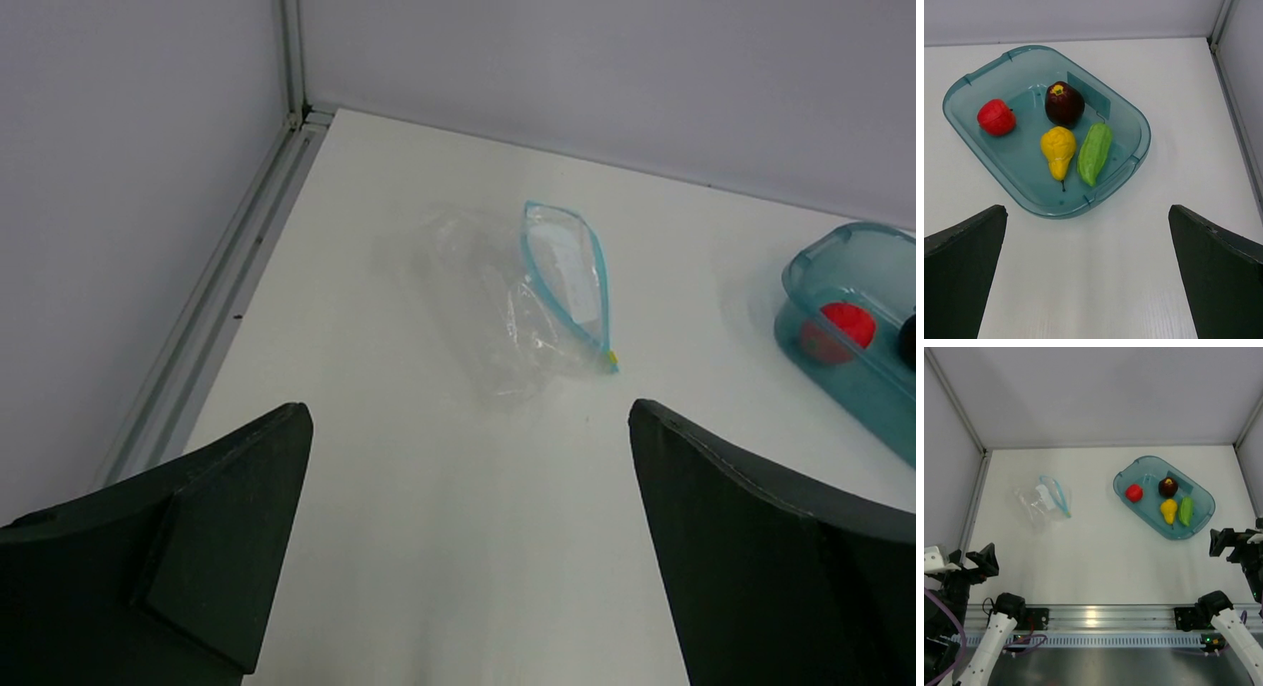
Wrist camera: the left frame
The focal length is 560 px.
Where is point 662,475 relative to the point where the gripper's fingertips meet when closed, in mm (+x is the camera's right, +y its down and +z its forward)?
(44, 10, -24)

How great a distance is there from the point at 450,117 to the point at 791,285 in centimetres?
49.9

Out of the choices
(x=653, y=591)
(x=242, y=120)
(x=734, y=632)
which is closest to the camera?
(x=734, y=632)

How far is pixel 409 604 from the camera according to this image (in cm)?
42.2

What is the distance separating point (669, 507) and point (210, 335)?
52.7 centimetres

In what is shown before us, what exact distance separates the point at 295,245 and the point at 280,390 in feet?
0.62

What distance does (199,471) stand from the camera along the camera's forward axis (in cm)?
9.4

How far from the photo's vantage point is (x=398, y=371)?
54.5 cm

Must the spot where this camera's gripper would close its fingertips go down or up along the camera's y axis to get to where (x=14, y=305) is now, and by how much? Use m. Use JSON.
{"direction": "up", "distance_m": 0.045}

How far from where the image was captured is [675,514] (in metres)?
0.12

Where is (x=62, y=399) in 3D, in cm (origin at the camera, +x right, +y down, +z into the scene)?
(-31.2, 4.3, 42.8)

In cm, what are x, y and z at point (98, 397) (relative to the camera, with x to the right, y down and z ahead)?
(-31.4, 4.5, 47.3)

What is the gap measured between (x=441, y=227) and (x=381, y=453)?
303mm

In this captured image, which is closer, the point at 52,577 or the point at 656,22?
the point at 52,577

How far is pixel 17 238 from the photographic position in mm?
355

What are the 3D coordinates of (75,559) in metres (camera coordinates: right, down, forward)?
(-0.044, 0.024, 0.062)

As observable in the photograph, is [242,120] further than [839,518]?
Yes

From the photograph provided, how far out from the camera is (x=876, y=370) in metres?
0.53

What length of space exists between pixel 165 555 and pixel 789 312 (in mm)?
696

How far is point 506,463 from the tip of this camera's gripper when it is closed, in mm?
367

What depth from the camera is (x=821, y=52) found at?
2.184 feet

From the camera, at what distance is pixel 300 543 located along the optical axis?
436 mm

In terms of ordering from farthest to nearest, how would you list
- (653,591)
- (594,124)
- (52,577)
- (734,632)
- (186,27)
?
(594,124) → (186,27) → (653,591) → (734,632) → (52,577)

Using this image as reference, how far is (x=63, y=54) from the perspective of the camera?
36.3 cm

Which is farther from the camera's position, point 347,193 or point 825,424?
point 347,193

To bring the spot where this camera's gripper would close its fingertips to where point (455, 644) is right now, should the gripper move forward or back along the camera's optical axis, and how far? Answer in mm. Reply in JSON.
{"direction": "forward", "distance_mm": 261}

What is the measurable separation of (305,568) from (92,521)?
1.286 ft
